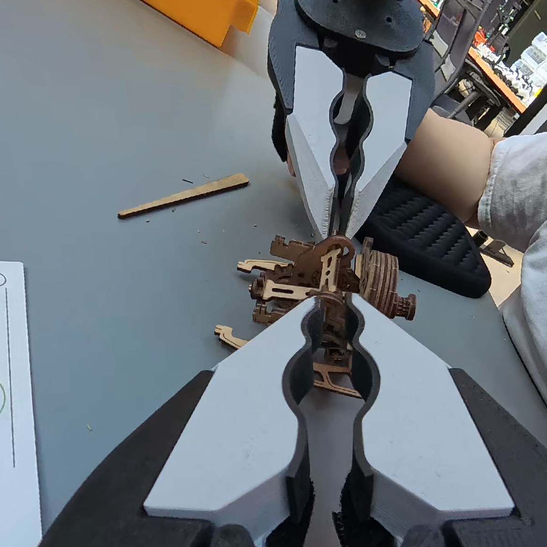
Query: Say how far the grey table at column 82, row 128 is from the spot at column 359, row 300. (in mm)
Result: ~196 millimetres
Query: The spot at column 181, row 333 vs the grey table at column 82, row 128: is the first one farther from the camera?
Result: No
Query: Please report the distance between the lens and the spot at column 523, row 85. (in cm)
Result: ~257.6 centimetres
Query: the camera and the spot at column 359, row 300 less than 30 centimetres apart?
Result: Yes
